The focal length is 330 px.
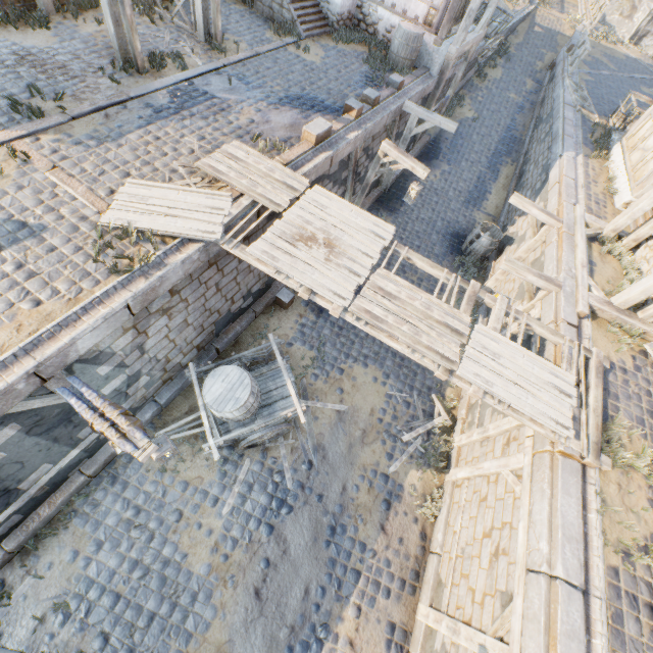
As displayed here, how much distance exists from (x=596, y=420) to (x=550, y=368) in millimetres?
1071

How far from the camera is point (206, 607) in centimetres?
598

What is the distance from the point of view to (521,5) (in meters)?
19.6

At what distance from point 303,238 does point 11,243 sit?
4676 mm

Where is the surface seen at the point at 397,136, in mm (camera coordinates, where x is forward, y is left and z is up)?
(11969, -2599, 6976)

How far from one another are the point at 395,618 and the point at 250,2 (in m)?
18.3

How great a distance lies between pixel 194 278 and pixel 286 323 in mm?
3307

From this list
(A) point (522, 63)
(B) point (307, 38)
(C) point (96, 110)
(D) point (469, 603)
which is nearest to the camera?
(D) point (469, 603)

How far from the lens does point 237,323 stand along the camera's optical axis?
8.53 metres

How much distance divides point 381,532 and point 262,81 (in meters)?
12.0

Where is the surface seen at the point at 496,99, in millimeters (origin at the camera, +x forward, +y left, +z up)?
(16703, -8691, 11614)

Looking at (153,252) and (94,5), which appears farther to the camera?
(94,5)

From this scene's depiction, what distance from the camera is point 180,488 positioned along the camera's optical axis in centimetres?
681

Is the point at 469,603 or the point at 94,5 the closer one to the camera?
the point at 469,603

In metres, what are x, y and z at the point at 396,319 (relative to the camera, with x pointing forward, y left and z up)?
(5.71, -1.22, 0.12)

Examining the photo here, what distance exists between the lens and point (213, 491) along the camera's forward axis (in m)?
6.91

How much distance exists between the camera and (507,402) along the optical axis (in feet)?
17.6

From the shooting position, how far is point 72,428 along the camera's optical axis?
5680mm

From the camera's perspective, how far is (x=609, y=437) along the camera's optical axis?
5.66 meters

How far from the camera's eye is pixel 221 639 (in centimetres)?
582

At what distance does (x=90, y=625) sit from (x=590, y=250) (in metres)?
13.3

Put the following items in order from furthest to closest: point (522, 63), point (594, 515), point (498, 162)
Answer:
1. point (522, 63)
2. point (498, 162)
3. point (594, 515)

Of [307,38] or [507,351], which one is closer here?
[507,351]
